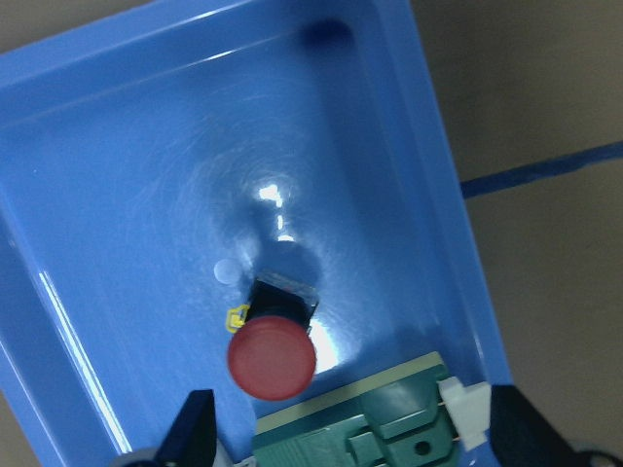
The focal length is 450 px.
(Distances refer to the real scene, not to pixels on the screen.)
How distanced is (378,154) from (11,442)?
0.28 m

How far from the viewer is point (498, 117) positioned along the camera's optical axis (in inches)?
9.59

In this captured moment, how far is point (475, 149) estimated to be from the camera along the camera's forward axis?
247 mm

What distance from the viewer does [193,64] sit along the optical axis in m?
0.23

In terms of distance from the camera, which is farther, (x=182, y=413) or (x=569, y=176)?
(x=569, y=176)

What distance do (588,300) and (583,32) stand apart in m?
0.15

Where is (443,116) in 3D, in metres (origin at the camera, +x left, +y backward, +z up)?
(-0.069, -0.243, 0.064)

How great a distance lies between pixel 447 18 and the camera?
233 mm

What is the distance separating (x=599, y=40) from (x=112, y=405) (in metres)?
0.34

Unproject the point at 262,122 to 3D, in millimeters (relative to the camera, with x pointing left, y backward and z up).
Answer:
(28, -241, 61)

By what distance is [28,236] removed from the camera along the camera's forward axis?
25.2 centimetres

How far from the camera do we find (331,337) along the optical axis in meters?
0.27

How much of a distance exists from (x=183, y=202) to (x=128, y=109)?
0.185 ft

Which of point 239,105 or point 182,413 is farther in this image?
point 239,105

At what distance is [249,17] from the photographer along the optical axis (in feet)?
0.71

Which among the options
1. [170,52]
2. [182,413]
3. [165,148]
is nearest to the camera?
[182,413]

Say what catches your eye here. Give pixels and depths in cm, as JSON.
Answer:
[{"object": "blue tray", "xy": [118, 194], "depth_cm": 24.8}, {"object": "red-headed emergency-stop button", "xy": [271, 355], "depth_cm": 19.1}]

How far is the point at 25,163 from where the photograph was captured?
9.60 inches
